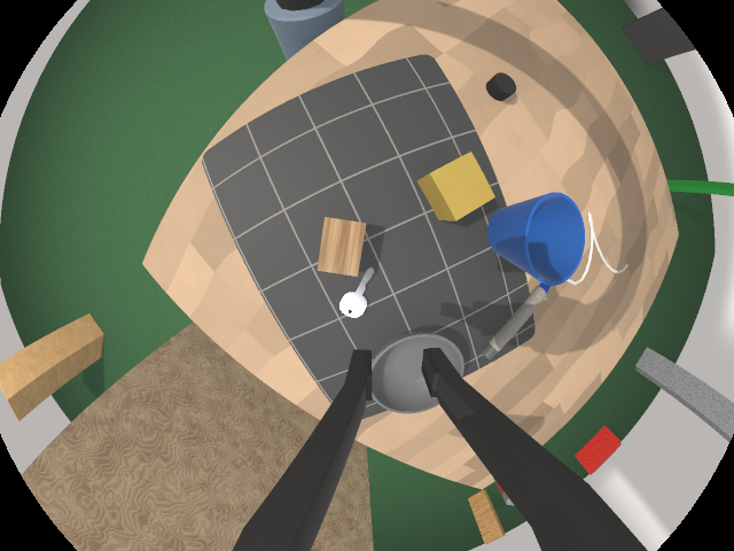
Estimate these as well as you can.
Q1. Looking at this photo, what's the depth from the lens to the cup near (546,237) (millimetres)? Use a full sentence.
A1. In this image, the depth of the cup near (546,237) is roughly 198 mm.

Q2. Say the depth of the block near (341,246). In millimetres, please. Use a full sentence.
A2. In this image, the depth of the block near (341,246) is roughly 196 mm.

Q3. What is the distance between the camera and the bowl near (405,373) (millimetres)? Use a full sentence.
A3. Relative to the camera, the bowl near (405,373) sits at a depth of 254 mm.

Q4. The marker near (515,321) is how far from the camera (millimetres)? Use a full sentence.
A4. The range from the camera to the marker near (515,321) is 236 mm.

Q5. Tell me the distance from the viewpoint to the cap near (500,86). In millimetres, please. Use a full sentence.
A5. The camera depth at the cap near (500,86) is 175 mm.

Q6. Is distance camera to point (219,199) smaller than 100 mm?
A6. No.

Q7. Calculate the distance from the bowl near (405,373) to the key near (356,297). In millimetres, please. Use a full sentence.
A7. Measured in 3D, the distance from the bowl near (405,373) to the key near (356,297) is 102 mm.

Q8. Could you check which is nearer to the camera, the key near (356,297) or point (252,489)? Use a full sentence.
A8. Between point (252,489) and the key near (356,297), the nearer to the camera turns out to be the key near (356,297).

